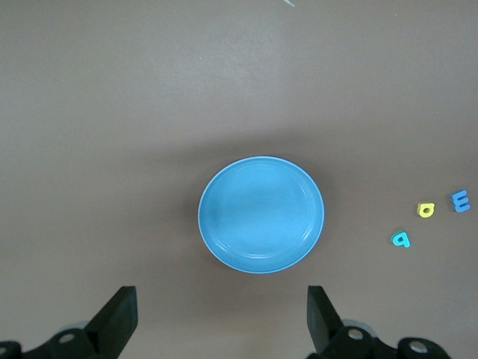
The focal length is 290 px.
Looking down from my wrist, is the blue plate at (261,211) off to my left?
nope
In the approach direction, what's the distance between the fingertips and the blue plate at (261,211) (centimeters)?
About 30.7 centimeters along the axis.
